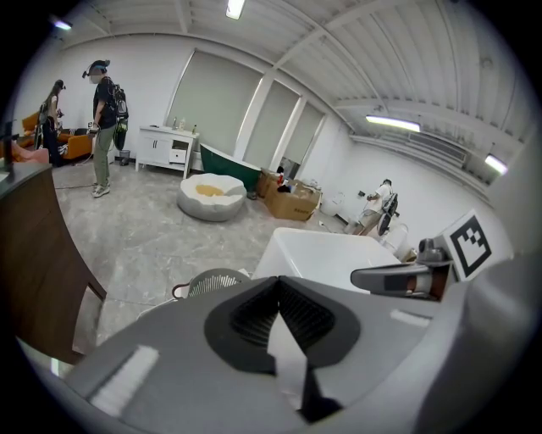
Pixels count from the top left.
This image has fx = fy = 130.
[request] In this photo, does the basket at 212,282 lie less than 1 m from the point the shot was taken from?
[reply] Yep.
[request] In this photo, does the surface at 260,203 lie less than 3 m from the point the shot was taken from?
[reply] Yep.
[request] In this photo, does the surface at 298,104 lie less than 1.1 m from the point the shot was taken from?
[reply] Nope.
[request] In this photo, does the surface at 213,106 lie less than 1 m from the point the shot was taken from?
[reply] Nope.
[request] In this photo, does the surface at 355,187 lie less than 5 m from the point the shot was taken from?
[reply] Yep.
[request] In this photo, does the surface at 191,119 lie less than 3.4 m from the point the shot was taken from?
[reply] Yep.
